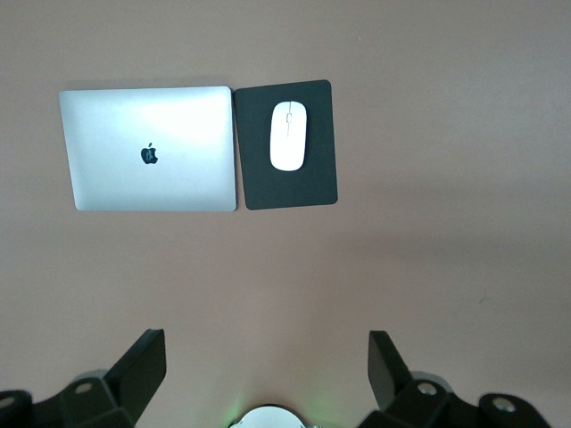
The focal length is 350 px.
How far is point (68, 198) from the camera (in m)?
0.64
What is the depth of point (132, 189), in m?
0.62
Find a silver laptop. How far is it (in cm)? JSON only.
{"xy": [149, 149], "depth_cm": 60.3}
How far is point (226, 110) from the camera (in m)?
0.58
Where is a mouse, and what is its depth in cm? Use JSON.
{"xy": [290, 115], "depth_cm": 57.2}
